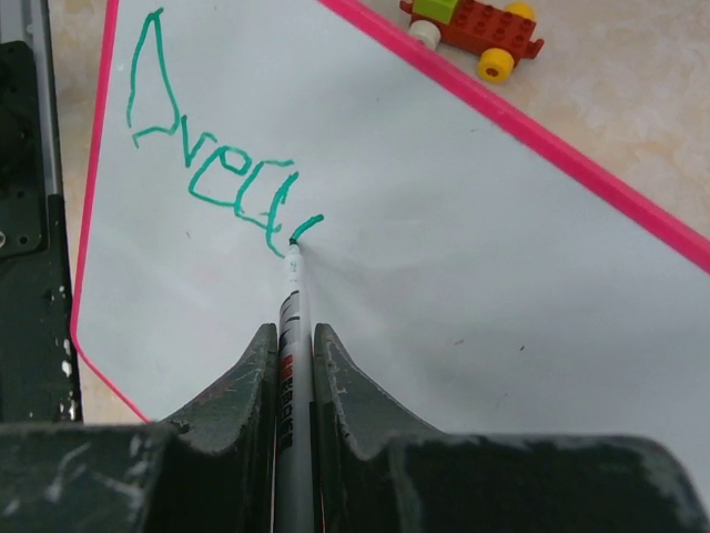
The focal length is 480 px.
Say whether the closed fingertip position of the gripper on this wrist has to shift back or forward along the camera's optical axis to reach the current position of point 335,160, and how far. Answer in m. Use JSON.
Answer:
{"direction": "forward", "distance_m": 0.022}

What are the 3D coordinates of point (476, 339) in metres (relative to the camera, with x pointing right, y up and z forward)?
(0.043, -0.026, 0.177)

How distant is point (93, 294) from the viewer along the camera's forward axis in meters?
0.279

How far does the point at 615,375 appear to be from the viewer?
0.160 m

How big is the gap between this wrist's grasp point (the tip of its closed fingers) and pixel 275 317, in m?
0.072

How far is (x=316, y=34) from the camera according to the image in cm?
15.2

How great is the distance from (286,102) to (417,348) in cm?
10.4

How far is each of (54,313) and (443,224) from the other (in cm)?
33.7

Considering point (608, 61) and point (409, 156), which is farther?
point (608, 61)

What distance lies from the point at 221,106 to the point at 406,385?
5.26 inches

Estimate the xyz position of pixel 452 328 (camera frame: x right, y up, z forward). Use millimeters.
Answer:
(35, -23, 179)

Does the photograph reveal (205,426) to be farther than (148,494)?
Yes

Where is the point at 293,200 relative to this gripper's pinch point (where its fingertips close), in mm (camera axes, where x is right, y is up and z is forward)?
(-7, 47, 38)

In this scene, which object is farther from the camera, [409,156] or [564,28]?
[564,28]

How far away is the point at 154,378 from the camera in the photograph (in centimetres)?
28.8

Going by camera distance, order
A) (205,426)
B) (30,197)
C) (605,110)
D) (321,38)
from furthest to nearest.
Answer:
(605,110), (30,197), (321,38), (205,426)

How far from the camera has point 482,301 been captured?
0.170 metres

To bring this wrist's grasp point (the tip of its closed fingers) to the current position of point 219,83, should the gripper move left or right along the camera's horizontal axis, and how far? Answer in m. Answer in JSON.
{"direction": "left", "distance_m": 0.034}

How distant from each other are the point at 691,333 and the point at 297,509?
0.124 metres

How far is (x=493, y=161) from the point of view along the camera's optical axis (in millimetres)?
148

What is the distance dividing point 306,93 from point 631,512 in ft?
0.509

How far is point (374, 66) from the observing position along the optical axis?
5.86 inches

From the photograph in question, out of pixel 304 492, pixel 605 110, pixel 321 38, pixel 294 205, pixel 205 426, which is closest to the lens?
pixel 205 426

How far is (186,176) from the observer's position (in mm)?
205

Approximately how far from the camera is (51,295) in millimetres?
363

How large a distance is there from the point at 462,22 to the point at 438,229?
299mm

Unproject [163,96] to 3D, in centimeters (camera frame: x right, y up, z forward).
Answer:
(-7.9, 7.0, 19.1)
